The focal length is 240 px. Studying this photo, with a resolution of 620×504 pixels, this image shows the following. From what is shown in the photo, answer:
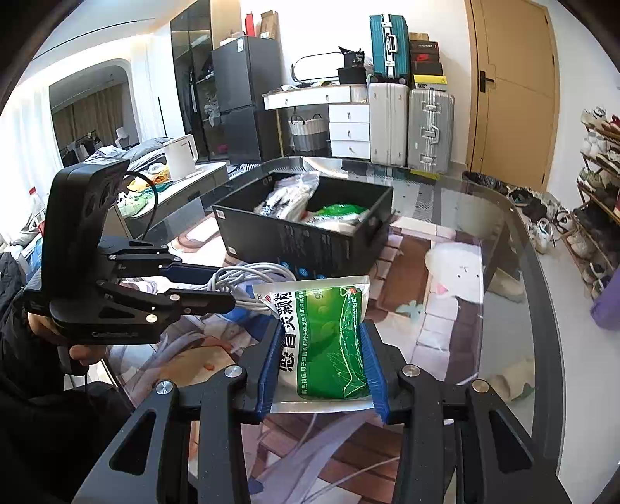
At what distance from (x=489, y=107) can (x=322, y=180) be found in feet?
7.439

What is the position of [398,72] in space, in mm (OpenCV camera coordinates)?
(572, -1464, 1258)

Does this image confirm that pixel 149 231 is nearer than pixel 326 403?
No

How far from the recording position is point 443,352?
0.174 m

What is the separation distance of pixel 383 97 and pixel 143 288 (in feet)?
6.162

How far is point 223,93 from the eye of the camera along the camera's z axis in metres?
1.825

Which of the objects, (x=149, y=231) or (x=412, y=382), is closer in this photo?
(x=412, y=382)

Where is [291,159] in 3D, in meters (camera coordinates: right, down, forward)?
(-0.092, -0.331, 0.670)

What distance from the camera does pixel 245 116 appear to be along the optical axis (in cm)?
192.5

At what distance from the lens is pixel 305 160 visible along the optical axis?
64.7cm

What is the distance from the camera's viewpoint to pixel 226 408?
0.191 feet

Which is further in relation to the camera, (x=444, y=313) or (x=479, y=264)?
(x=479, y=264)

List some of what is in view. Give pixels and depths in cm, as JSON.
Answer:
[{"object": "green-and-white sachet", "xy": [325, 341], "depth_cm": 11.4}]

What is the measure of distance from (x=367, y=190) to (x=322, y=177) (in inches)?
2.39

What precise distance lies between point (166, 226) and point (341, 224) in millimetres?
370

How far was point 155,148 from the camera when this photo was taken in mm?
1531

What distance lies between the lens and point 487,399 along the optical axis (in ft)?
0.186

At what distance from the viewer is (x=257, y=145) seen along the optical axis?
2101 millimetres
